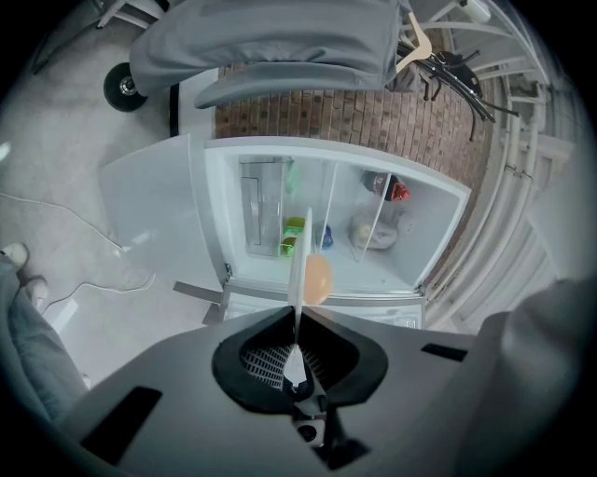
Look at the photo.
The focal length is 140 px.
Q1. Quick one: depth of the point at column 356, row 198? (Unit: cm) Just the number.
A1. 74.5

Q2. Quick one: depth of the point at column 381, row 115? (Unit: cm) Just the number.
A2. 63.0

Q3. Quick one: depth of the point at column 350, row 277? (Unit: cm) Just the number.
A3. 54.1

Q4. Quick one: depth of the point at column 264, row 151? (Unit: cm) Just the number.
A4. 29.6

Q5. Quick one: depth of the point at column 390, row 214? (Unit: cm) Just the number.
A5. 68.6

